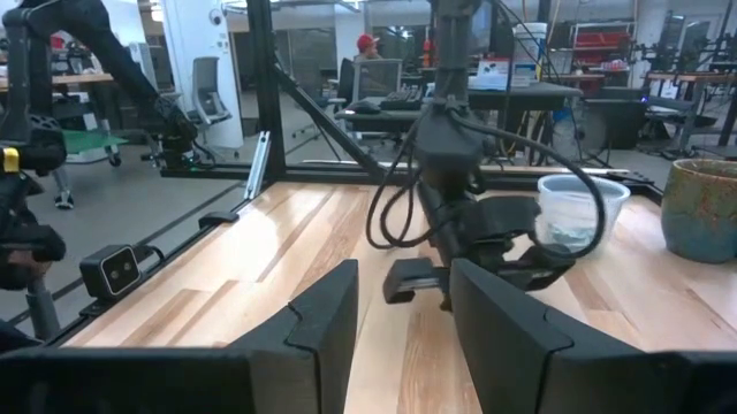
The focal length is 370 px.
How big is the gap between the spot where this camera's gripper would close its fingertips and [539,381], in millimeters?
52

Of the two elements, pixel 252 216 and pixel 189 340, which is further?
pixel 252 216

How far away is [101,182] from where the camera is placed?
3.591m

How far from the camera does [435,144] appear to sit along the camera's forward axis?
0.338 metres

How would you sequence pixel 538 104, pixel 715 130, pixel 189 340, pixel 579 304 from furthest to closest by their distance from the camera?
pixel 715 130 → pixel 538 104 → pixel 579 304 → pixel 189 340

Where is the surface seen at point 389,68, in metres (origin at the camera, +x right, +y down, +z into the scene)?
(0.177, -1.174, 3.130)

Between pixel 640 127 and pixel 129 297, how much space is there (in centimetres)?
421.1

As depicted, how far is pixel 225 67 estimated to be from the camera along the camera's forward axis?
3.678 m

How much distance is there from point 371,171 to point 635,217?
0.471m

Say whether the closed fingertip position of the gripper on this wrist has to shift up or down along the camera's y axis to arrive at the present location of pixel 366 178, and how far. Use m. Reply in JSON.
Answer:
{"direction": "up", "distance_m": 0.081}

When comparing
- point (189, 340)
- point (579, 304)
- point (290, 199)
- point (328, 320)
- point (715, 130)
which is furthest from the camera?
point (715, 130)

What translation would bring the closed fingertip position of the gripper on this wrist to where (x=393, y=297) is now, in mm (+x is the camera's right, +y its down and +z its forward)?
(12, 63, 236)

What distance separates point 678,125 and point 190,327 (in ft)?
14.938

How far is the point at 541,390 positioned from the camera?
6.1cm

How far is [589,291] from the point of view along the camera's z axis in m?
0.420

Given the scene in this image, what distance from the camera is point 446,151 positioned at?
0.333 m

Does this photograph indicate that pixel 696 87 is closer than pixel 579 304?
No

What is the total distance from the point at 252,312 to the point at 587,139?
3.693 metres

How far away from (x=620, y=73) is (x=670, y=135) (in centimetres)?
85.2

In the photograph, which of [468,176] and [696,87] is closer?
[468,176]

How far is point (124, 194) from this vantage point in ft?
10.737

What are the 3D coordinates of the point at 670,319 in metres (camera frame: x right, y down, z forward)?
(0.305, 0.112, 0.373)

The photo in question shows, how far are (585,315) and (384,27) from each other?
388.7 cm

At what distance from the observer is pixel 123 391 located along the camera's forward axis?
37 millimetres

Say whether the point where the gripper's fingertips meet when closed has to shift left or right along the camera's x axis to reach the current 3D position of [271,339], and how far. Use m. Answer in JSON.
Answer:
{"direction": "left", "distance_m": 0.026}

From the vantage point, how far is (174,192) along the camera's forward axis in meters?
3.336

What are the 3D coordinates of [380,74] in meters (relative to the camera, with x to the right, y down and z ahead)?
(0.100, -1.128, 3.135)
